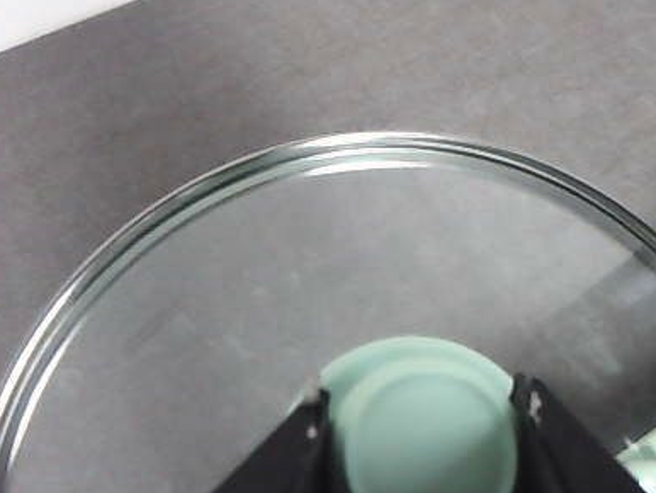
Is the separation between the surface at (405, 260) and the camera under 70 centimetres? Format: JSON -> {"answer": true}
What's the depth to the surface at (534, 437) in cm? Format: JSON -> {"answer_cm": 10.0}
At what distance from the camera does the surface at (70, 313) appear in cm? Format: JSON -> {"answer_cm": 16.1}
